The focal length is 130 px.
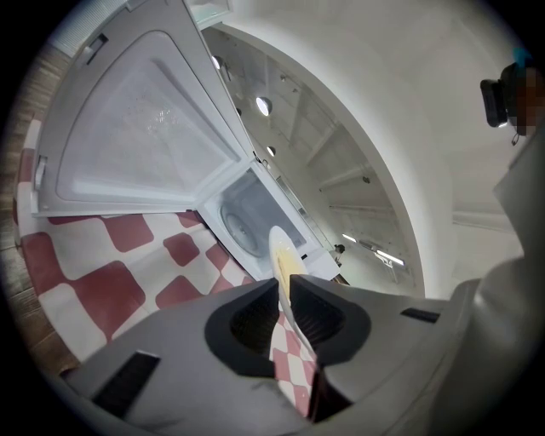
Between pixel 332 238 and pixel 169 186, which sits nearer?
pixel 169 186

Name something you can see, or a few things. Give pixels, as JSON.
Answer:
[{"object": "plate", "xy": [280, 253]}]

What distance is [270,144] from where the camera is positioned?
161.88 inches

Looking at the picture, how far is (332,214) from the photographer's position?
461.0 cm

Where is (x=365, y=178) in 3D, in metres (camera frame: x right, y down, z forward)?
(1.869, -0.789, 2.457)

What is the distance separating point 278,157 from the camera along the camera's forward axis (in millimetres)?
4223

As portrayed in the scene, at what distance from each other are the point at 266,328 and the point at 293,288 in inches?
1.51

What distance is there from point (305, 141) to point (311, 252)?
3848mm

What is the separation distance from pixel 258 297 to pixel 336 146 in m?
3.311

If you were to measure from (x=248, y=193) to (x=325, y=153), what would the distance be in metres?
3.221

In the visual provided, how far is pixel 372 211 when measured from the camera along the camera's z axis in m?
2.857

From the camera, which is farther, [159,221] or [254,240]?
[254,240]

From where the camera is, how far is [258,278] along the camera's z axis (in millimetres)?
384

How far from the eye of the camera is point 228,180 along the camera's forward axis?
1.113 feet

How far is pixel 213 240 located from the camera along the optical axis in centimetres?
35.2

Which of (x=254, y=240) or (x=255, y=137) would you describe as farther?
(x=255, y=137)

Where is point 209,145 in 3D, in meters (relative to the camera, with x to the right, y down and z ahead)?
(-0.129, -0.128, 0.203)

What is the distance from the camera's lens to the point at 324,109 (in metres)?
2.151
